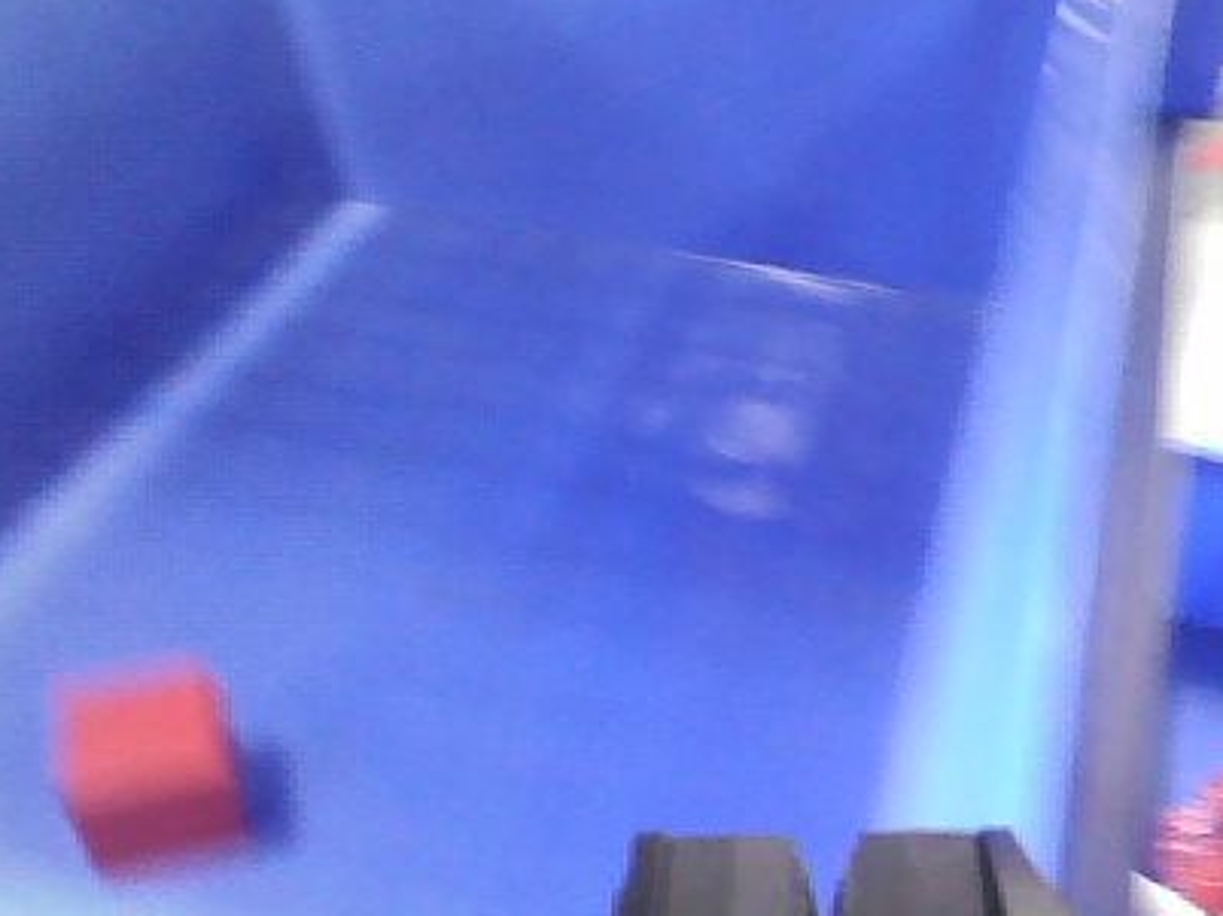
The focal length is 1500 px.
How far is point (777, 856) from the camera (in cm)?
10.7
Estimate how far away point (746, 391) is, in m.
0.553
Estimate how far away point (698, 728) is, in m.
0.423
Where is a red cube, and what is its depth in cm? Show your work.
Position in the image: (144, 756)
Endpoints: (129, 675), (164, 860)
Size in pixels = √((164 - 129)² + (860 - 675)²) = 188 px
True size ≈ 4.7 cm
Depth = focal length × true size / size in pixels = 1500 × 4.7 / 188 = 37.5 cm
